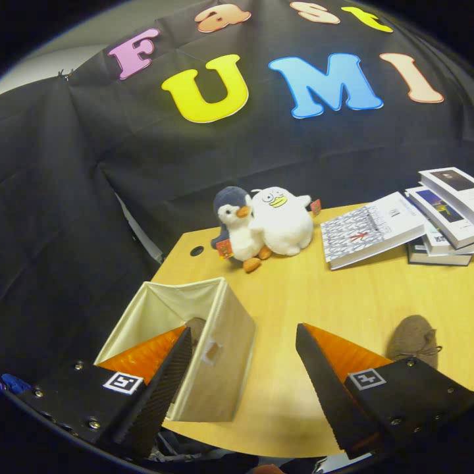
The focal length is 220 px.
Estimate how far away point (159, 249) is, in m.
1.160
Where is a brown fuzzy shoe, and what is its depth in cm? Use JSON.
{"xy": [413, 338], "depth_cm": 21.5}
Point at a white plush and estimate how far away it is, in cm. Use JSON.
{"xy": [282, 221], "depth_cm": 51.8}
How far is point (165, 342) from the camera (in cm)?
12.1
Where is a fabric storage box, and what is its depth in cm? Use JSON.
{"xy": [165, 305], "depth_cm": 44.0}
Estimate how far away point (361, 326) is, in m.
0.336
